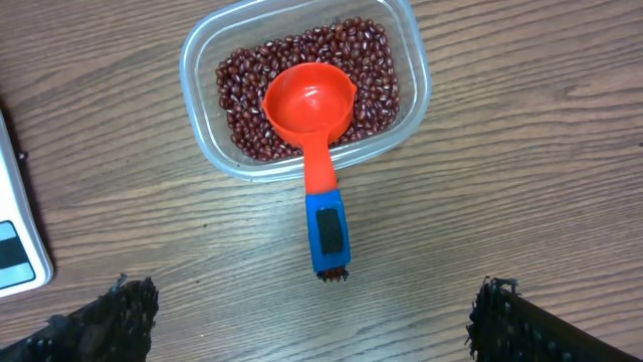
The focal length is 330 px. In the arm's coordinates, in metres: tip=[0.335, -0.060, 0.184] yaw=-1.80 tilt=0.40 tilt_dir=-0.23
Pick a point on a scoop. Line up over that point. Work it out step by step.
Scoop: at (306, 105)
Where the gripper would land: (319, 234)
Error right in the image ≈ -0.011 m
Error up in the image ≈ 0.087 m
Image right, in the arm's axes = (cos(yaw), sin(yaw)) = (cos(-1.80), sin(-1.80)) = (-0.227, -0.974)
Image up, in the arm's axes = (-sin(yaw), cos(yaw)) = (0.974, -0.227)
Move = error right × image right + error up × image up = -0.011 × (-0.227, -0.974) + 0.087 × (0.974, -0.227) = (0.087, -0.009) m
Goal = tip + move = (0.335, -0.060) + (0.087, -0.009) = (0.422, -0.069) m
Distance to move = √(0.087² + (-0.009)²) = 0.087 m
Already lined up (within 0.02 m)? 0.087 ≥ 0.02, so no
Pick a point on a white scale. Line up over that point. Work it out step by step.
White scale: at (25, 264)
Where the gripper would land: (319, 234)
Error right in the image ≈ -0.252 m
Error up in the image ≈ -0.047 m
Image right, in the arm's axes = (cos(yaw), sin(yaw)) = (cos(-1.80), sin(-1.80)) = (-0.227, -0.974)
Image up, in the arm's axes = (-sin(yaw), cos(yaw)) = (0.974, -0.227)
Move = error right × image right + error up × image up = -0.252 × (-0.227, -0.974) + (-0.047) × (0.974, -0.227) = (0.011, 0.256) m
Goal = tip + move = (0.335, -0.060) + (0.011, 0.256) = (0.346, 0.196) m
Distance to move = √(0.011² + 0.256²) = 0.256 m
Already lined up (within 0.02 m)? 0.256 ≥ 0.02, so no
